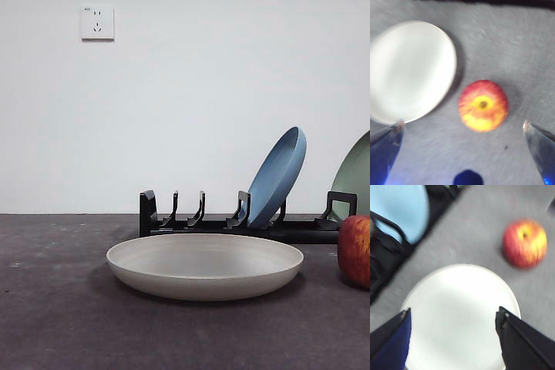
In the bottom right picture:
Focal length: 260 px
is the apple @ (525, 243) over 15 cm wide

no

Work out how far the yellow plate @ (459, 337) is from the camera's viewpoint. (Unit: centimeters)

Looks like 41.6 cm.

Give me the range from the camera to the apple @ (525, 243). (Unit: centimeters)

About 40.1 cm from the camera.

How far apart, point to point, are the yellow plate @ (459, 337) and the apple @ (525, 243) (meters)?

Around 0.183 m.

